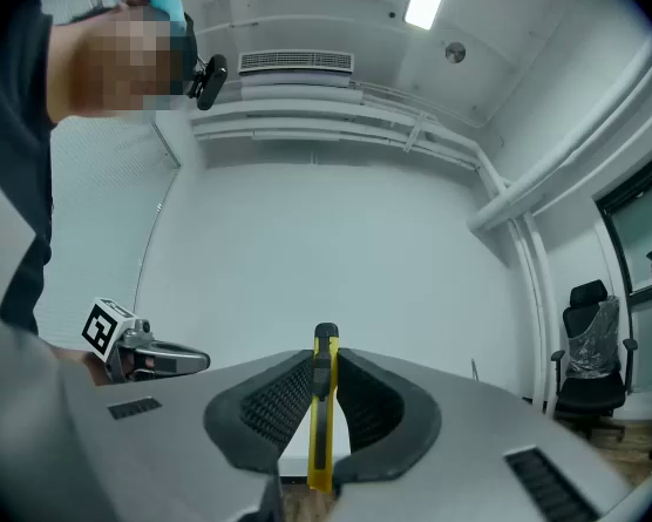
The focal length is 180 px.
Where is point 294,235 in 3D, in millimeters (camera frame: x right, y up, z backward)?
(-140, 116, -787)

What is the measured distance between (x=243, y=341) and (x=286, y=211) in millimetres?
599

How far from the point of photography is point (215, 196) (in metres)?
0.790

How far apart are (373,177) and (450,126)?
1020 millimetres

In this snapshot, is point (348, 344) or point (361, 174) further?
point (361, 174)

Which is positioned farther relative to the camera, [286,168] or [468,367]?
[286,168]

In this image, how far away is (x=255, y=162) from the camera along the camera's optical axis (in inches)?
36.35

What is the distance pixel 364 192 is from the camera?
0.939 m

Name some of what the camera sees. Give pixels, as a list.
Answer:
- yellow utility knife (324, 417)

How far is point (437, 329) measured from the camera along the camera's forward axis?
69.7 cm

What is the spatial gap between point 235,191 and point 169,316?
25.62 inches

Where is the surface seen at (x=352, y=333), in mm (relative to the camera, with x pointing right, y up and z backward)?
(105, -291, -672)

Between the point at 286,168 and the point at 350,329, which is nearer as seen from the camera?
the point at 350,329

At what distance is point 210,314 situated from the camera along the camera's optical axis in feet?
2.013

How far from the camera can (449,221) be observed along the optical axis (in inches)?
39.08

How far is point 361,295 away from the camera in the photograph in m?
0.726

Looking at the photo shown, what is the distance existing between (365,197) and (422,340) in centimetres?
76.7

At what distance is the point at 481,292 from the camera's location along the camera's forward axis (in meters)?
0.819
